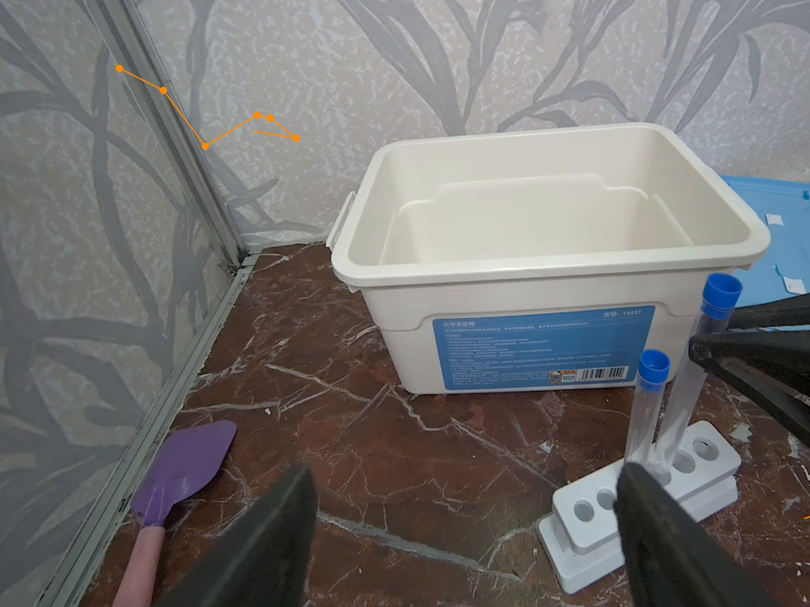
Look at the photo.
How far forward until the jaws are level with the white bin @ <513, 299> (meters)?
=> I'd say 0.206 m.
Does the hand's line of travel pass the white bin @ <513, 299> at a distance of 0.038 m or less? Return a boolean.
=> False
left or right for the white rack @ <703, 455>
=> Going by the photo, right.
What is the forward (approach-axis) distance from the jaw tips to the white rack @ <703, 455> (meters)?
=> Estimated 0.148 m.
